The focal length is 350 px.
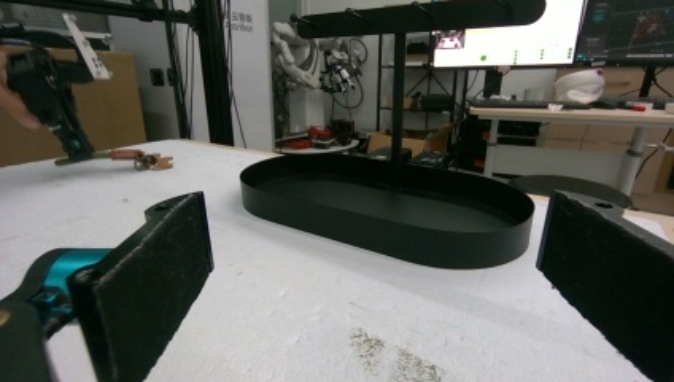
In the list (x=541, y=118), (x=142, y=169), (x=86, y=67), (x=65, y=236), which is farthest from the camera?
(x=541, y=118)

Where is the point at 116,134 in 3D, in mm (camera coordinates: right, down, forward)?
(-1116, -292, 1745)

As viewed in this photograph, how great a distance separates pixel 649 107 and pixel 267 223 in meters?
1.63

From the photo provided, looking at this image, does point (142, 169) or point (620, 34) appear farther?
point (620, 34)

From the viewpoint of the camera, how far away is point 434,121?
3.00 m

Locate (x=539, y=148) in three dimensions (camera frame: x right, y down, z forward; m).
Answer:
(1.001, -0.212, 1.685)

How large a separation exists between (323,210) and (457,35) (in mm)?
1606

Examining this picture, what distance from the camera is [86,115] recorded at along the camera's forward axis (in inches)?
63.72

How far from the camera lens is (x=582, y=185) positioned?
1.03m

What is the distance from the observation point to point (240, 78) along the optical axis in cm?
231.5

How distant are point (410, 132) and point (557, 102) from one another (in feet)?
4.85

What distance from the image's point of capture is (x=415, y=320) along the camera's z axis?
0.609 ft

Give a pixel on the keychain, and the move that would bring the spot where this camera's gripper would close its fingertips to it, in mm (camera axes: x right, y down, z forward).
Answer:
(143, 159), offset (-286, -54, 382)

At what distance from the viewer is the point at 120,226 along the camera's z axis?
0.31 metres

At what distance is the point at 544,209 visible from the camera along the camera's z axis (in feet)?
1.16

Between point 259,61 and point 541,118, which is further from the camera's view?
point 259,61

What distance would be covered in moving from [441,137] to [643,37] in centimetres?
135.4

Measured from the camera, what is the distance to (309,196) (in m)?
0.38
